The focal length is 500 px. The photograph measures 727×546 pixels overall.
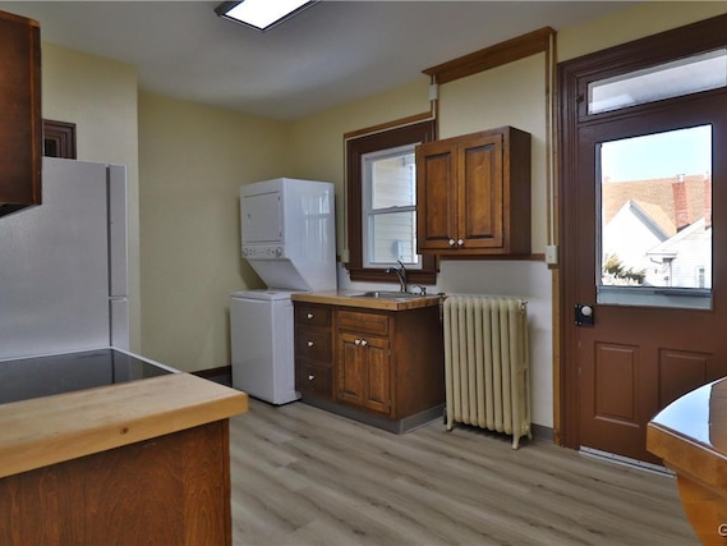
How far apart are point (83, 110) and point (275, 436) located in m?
2.49

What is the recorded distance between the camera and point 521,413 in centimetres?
305

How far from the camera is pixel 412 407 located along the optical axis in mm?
3397

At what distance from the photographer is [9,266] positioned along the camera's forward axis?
1.90 meters

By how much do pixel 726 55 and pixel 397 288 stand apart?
8.10 feet

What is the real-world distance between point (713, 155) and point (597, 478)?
68.6 inches

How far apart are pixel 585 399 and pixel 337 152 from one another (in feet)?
9.34

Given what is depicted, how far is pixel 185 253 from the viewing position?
169 inches

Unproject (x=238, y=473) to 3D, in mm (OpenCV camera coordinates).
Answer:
(-691, 1106, 2721)

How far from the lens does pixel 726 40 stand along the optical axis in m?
2.45

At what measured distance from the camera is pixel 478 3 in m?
2.67

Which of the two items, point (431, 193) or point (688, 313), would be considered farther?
point (431, 193)

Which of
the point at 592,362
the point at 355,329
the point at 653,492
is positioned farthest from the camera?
the point at 355,329

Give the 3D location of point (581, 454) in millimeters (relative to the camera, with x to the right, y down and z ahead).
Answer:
(1279, 1063, 2927)

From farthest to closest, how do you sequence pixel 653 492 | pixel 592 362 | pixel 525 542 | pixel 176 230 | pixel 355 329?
1. pixel 176 230
2. pixel 355 329
3. pixel 592 362
4. pixel 653 492
5. pixel 525 542

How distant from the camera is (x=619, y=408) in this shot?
284 cm

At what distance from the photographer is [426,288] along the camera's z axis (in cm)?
381

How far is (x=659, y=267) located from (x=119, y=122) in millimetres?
3495

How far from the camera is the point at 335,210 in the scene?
4504 mm

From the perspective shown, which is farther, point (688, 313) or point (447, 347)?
point (447, 347)

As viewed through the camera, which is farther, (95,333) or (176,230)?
(176,230)

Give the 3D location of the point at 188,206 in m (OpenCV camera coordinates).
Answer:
(-1.53, -0.58, 4.29)

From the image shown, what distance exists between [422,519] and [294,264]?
2367 millimetres
